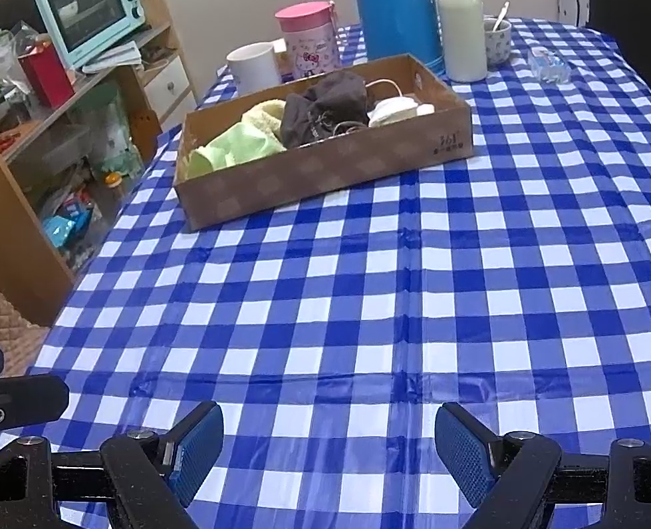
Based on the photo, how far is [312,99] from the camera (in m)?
0.615

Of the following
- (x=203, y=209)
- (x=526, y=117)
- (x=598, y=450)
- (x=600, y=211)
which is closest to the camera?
(x=598, y=450)

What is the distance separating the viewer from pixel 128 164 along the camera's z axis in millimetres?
1374

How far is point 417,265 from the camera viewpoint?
0.443m

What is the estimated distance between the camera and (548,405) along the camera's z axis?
0.314 metres

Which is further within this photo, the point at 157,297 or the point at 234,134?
the point at 234,134

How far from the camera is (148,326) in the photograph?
0.455 metres

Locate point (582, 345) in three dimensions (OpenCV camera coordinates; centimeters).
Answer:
(19.7, 6.0, 34.3)

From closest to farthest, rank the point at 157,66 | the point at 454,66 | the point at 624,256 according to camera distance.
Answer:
the point at 624,256 → the point at 454,66 → the point at 157,66

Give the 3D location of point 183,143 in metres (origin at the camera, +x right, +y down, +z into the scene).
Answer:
(-0.179, -0.154, 0.600)

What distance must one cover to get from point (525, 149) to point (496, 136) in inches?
1.79

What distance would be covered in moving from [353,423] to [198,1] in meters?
1.502

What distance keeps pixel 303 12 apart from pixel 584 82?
0.461 m

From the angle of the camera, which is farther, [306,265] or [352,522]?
[306,265]

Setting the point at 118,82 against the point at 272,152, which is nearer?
the point at 272,152

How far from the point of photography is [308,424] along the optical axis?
1.128 ft

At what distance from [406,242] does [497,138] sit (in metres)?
0.226

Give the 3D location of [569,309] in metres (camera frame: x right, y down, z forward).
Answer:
(0.199, 0.035, 0.371)

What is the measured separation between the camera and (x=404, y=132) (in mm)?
523

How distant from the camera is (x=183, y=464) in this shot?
0.308 feet

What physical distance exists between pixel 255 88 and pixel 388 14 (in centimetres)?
25.6

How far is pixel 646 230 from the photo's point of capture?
412 millimetres

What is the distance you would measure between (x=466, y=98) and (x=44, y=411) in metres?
0.677
